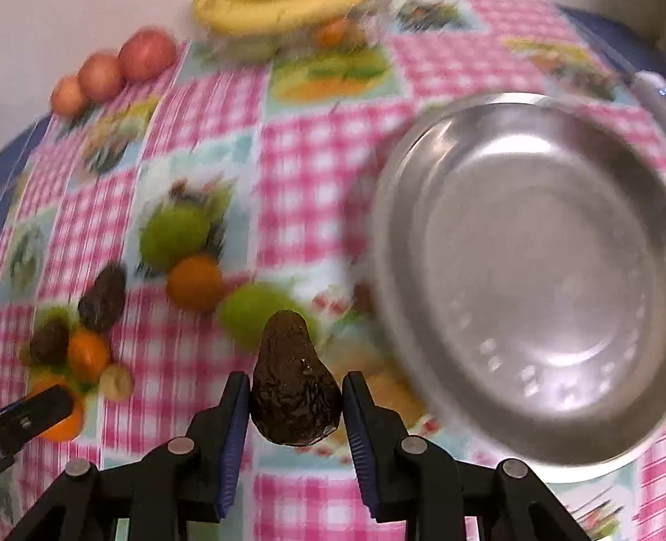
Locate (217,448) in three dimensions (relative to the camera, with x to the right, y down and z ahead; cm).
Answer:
(-2.8, 4.4, 7.4)

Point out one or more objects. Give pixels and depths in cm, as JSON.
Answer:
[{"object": "steel bowl", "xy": [534, 278], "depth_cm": 18.6}, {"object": "small beige fruit", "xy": [115, 382], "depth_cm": 18.6}, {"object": "dark avocado", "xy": [294, 390], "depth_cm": 11.3}]

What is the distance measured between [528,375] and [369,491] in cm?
13.9

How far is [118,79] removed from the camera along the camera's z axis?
0.348 metres

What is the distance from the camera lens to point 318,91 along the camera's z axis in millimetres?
268

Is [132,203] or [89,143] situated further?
[89,143]

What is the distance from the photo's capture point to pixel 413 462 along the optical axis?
70 mm

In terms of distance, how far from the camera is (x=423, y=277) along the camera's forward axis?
189 millimetres

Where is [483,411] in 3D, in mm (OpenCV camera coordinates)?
(79, 70, 154)

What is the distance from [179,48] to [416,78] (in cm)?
34.7

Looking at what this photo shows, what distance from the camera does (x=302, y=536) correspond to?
5.92 inches

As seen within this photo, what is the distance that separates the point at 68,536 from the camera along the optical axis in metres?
0.035

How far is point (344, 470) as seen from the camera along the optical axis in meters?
0.164

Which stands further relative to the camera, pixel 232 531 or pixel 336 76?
pixel 336 76

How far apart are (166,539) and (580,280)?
0.237 metres

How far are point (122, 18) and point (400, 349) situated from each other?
55.3cm

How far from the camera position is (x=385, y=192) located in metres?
0.184

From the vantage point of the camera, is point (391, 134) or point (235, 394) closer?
point (235, 394)
